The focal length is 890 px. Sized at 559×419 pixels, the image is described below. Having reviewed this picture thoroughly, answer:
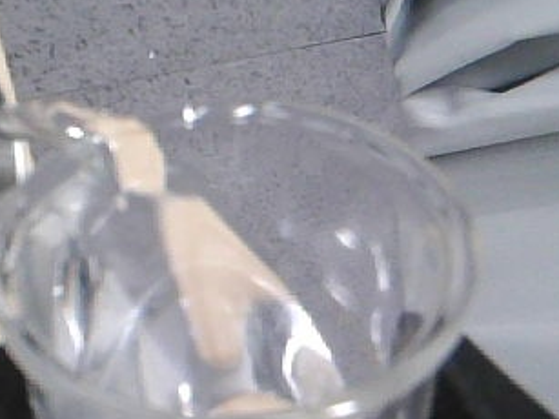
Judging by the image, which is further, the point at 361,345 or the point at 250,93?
the point at 250,93

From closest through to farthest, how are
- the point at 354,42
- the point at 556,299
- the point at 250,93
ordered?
the point at 250,93
the point at 354,42
the point at 556,299

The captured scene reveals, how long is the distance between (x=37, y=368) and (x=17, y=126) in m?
0.040

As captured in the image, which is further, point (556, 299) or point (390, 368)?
point (556, 299)

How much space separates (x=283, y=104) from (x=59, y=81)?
147 millimetres

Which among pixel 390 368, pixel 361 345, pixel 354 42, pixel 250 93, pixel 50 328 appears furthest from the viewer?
pixel 354 42

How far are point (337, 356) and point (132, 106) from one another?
23.9cm

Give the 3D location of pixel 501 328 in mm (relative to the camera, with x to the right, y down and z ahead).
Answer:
(141, 75, 585)

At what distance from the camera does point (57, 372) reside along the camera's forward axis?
10.5cm

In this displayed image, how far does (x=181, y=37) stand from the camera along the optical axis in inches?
15.75

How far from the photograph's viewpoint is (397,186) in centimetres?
18.6

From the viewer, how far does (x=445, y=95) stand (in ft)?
1.846

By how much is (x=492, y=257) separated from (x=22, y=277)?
0.504 meters

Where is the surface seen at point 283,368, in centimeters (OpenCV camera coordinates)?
(0.1, 2.6, 14.8)

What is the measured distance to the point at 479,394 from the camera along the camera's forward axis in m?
0.095

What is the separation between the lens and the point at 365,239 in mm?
170

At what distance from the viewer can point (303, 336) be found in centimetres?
15.2

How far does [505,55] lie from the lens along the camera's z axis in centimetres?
53.1

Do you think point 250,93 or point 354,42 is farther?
point 354,42

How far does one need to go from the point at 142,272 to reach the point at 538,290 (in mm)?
470

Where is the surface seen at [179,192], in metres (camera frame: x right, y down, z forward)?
(-0.018, -0.003, 0.159)

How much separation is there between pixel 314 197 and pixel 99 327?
5.3cm

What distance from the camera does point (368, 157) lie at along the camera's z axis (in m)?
0.192
